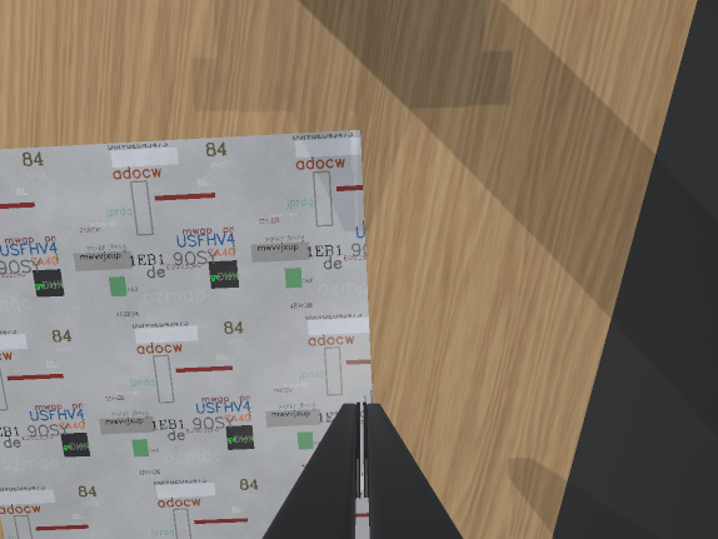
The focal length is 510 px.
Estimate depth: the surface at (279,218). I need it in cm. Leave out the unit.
25.1

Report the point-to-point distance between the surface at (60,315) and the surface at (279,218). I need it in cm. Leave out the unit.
12.4

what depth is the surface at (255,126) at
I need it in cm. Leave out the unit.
24.4

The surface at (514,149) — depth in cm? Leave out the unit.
24.8

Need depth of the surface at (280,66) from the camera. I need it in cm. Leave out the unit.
23.9

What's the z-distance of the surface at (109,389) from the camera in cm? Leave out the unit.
26.6

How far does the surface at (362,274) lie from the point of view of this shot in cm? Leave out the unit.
25.7

